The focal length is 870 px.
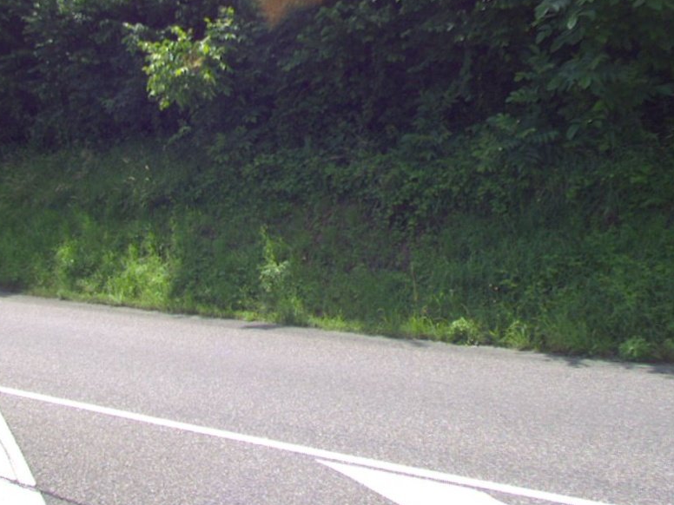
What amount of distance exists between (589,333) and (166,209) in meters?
7.56

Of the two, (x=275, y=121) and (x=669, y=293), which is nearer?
(x=669, y=293)

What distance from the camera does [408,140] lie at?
1358 centimetres

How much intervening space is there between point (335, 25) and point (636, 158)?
469 cm

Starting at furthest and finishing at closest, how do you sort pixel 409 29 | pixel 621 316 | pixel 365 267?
pixel 409 29 → pixel 365 267 → pixel 621 316

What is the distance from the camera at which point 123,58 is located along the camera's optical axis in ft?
55.0

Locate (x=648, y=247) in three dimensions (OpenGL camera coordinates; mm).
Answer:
(3424, 76, -10427)

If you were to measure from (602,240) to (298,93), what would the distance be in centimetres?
589

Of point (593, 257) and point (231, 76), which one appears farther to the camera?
point (231, 76)

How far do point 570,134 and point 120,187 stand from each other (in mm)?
7622

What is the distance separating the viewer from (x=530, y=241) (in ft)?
36.0

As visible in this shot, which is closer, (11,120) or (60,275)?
(60,275)

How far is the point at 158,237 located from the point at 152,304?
187 centimetres

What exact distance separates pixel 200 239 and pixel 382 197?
10.1 feet

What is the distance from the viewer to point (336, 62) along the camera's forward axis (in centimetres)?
1319

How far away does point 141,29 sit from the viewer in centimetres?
1531

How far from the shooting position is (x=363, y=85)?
43.9 ft

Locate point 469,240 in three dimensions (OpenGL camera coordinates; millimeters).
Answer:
(1638, 162, -11483)

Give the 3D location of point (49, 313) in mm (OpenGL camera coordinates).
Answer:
(-4043, -862, -11866)

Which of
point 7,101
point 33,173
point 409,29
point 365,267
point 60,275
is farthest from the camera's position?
point 7,101

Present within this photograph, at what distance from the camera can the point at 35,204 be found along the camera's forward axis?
1648 centimetres

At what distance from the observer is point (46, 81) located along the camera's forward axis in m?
19.9

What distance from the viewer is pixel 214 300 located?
12.2m
